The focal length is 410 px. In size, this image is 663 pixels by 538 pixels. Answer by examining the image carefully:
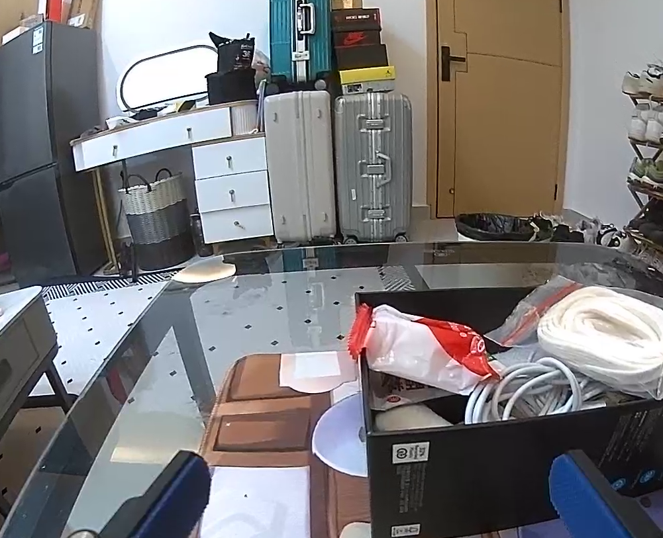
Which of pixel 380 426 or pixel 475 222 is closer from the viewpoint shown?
pixel 380 426

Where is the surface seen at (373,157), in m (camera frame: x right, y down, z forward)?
(0.176, -0.501, 1.773)

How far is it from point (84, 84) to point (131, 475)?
237.4 centimetres

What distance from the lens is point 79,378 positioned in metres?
1.09

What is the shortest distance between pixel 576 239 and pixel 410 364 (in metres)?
1.90

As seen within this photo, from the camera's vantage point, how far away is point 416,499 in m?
0.14

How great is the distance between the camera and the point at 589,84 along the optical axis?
1.90m

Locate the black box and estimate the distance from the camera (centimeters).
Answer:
(516,472), 13.2 centimeters

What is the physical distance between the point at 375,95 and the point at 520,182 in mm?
1201

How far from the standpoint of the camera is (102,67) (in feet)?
6.29

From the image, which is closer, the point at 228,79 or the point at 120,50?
the point at 228,79

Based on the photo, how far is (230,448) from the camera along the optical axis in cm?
21.9

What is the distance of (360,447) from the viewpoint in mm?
213

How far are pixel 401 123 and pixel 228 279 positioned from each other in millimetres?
1455

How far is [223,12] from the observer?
73.23 inches

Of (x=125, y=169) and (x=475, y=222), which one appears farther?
(x=125, y=169)

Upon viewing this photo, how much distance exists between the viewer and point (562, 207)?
7.761ft

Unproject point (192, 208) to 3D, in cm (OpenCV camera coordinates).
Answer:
(-71.4, -32.7, 199.7)
